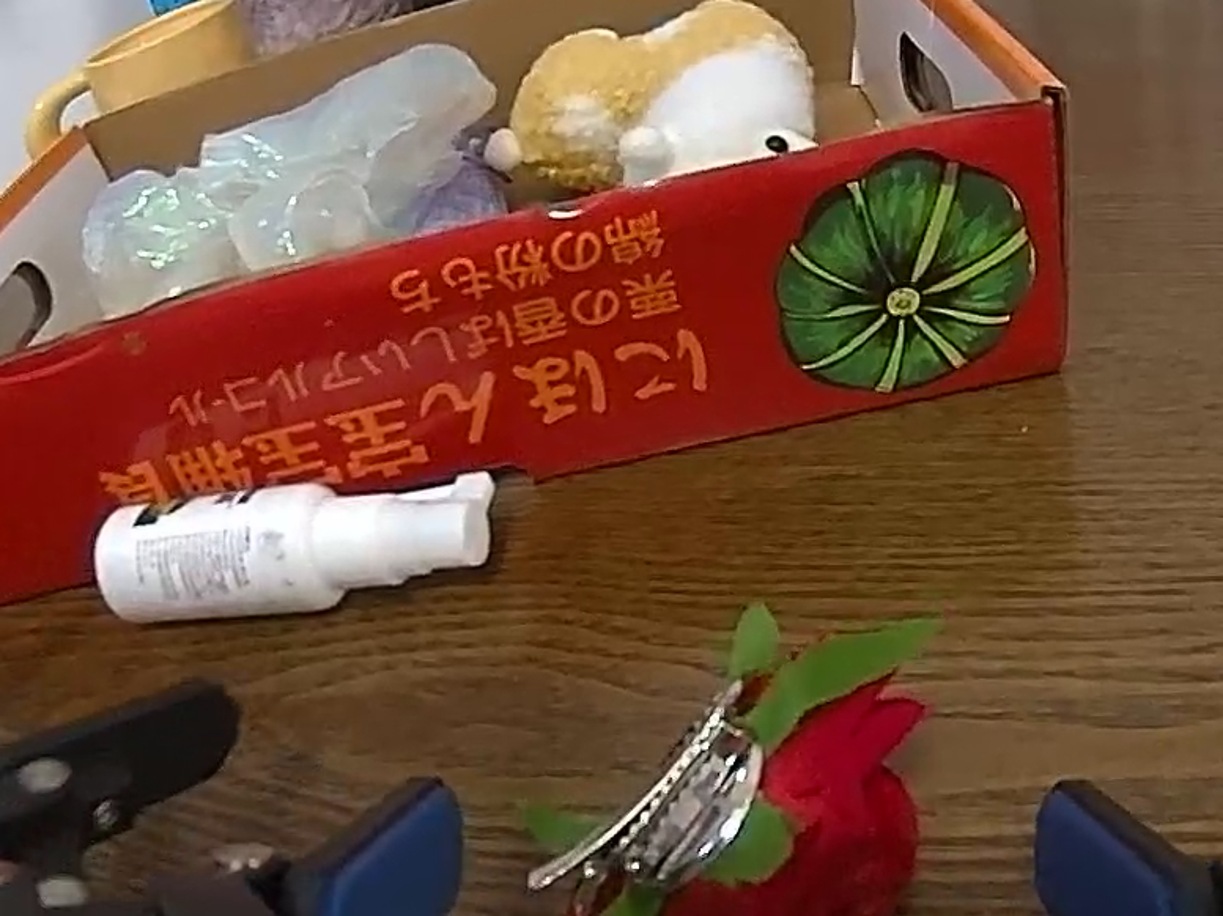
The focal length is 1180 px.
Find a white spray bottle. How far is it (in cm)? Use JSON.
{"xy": [287, 548], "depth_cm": 24.1}
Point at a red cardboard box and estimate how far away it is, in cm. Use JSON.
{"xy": [501, 394], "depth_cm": 26.3}
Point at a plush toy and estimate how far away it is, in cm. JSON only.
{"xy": [666, 95], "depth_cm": 34.8}
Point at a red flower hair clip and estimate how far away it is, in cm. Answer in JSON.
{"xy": [753, 841], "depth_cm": 14.7}
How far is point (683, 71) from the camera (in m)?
0.35
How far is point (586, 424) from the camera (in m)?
0.27
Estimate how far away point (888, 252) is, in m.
0.25
